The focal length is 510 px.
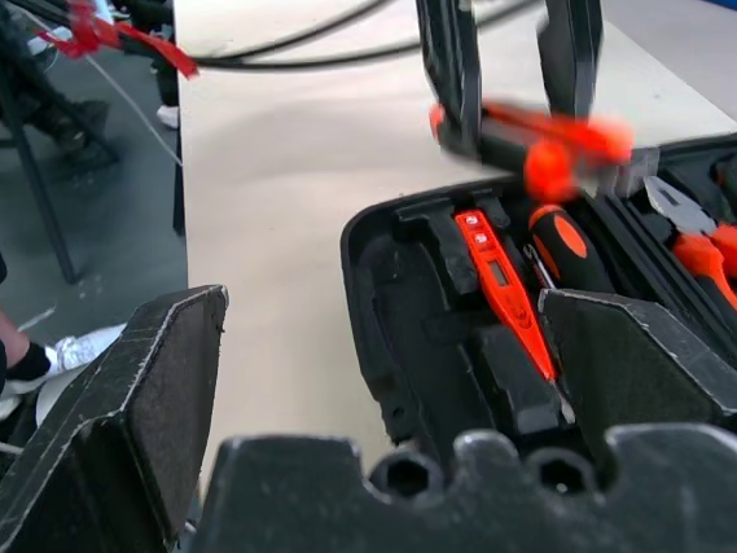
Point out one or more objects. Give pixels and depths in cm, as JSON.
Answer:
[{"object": "screwdriver", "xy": [565, 246], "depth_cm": 25.9}]

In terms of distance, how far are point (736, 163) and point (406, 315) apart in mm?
204

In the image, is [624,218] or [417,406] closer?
[417,406]

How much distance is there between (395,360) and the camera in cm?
23.4

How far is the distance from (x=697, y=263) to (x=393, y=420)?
0.164 metres

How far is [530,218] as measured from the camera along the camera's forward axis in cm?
28.5

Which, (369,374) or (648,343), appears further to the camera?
(369,374)

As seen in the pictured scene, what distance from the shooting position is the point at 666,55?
0.424 m

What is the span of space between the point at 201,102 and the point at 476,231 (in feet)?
0.852

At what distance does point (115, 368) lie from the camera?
0.062m

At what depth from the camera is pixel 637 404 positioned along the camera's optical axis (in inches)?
2.86

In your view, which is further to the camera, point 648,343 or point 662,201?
point 662,201

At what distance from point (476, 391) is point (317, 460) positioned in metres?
0.190

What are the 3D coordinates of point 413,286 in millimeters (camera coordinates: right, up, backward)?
(24, -5, -269)

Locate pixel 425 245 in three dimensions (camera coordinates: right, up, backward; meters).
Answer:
(0.031, 0.017, -0.282)

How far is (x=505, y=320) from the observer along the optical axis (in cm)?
23.8

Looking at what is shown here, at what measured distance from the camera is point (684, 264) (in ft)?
0.824

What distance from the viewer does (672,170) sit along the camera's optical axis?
29.4cm
